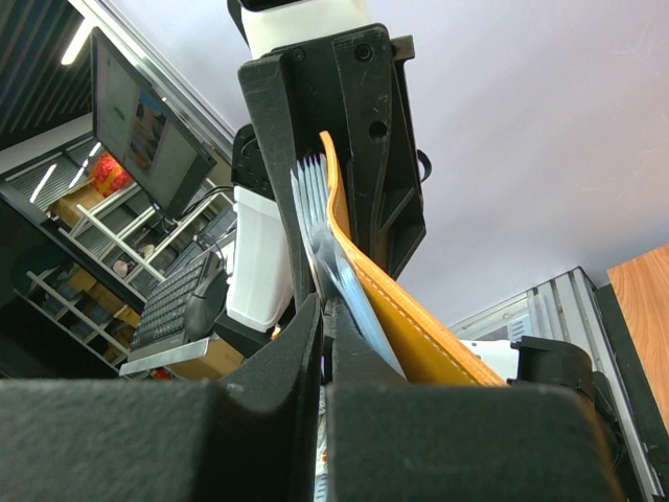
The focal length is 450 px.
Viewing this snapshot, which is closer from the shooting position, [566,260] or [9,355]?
[566,260]

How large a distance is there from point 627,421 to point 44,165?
4889 millimetres

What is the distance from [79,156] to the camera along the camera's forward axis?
171.66 inches

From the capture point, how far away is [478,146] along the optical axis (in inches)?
24.39

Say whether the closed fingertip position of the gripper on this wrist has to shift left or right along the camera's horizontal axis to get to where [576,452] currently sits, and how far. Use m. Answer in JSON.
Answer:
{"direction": "right", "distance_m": 0.019}

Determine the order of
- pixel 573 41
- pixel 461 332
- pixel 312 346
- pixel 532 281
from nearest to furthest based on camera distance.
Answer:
pixel 312 346 → pixel 573 41 → pixel 532 281 → pixel 461 332

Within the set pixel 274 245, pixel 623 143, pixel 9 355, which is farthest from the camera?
pixel 9 355

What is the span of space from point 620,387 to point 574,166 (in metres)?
0.29

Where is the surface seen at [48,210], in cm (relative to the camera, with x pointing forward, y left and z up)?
(403.8, 254.4, 35.9)

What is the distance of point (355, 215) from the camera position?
0.18m

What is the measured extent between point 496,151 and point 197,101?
0.44m

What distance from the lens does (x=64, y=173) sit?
4.27 metres

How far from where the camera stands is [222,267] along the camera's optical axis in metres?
0.63

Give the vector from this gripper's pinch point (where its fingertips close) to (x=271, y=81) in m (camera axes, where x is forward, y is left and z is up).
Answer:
(0.045, 0.025, 0.092)

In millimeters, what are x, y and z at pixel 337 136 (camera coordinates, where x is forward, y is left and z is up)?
(205, -1, 52)

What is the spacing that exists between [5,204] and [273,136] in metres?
4.85

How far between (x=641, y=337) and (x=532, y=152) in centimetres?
26.9

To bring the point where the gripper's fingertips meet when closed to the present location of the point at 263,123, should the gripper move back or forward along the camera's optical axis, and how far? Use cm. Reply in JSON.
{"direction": "forward", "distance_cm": 4.9}

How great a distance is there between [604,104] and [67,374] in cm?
451.2

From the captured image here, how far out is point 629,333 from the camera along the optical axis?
21.80 inches

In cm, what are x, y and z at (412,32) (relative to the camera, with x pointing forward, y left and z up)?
(56.2, -9.9, 27.5)

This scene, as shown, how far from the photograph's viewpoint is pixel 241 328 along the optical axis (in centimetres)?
46.2

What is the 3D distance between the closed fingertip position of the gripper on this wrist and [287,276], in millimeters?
276

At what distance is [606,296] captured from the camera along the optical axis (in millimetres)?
623

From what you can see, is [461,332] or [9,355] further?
[9,355]

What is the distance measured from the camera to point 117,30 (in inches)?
24.90

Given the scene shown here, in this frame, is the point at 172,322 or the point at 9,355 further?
the point at 9,355
